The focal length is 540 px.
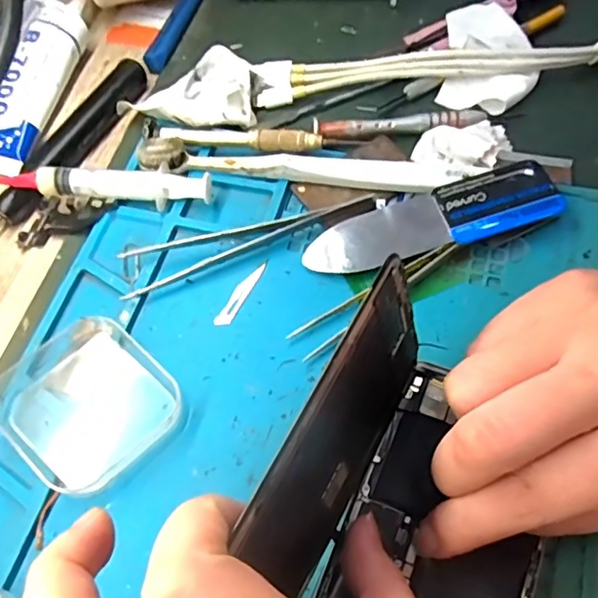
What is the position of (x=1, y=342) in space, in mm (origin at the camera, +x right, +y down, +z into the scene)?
(-141, 23, 251)

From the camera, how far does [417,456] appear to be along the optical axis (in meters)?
0.20

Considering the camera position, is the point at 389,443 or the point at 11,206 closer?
the point at 389,443

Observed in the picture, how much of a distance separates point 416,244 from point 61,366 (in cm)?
17.1

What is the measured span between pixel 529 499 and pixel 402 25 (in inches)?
12.15

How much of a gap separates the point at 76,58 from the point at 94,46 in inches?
1.27

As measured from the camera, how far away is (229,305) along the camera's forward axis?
25.4cm

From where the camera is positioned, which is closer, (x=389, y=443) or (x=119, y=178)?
(x=389, y=443)

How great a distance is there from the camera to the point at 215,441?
215mm

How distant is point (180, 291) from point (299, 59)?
0.547 feet

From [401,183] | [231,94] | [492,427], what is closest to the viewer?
[492,427]

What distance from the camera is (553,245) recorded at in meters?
0.27

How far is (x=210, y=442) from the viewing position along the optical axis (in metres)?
0.21

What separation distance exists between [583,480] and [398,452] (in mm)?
71

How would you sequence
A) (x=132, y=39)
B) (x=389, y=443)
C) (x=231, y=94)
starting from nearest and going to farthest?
(x=389, y=443) < (x=231, y=94) < (x=132, y=39)

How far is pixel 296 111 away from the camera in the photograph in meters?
0.33

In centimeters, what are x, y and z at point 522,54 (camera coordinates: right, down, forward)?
(12.2, -12.9, 32.5)

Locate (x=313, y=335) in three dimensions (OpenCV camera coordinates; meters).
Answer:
(0.006, 0.019, 0.242)

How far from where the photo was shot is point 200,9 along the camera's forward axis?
383 millimetres

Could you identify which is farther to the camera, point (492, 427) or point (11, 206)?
point (11, 206)

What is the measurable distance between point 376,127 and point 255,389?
0.532 feet

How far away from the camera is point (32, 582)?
0.12m

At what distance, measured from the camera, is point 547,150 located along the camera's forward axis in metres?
0.30
